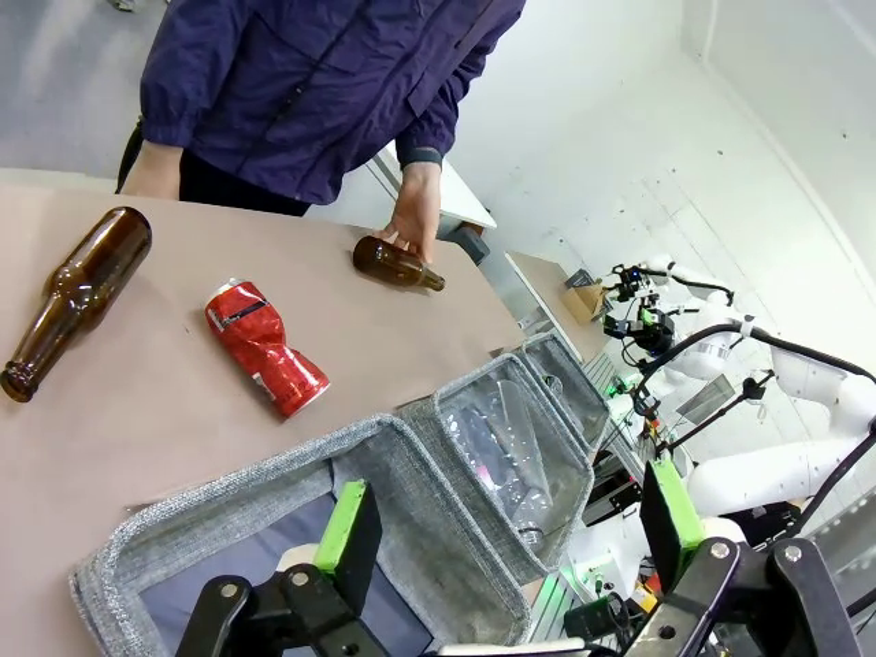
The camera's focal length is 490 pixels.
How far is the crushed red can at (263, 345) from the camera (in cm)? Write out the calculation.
True size ≈ 5.0 cm
Edge pixels: (239, 365), (284, 330)
Apparent size = sqrt((284 - 239)^2 + (365 - 330)^2) = 57 px
Depth = focal length * true size / apparent size = 490 * 5.0 / 57 = 43.0 cm
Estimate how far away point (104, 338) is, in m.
0.313
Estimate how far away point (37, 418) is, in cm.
23.7
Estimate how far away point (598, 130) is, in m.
3.600
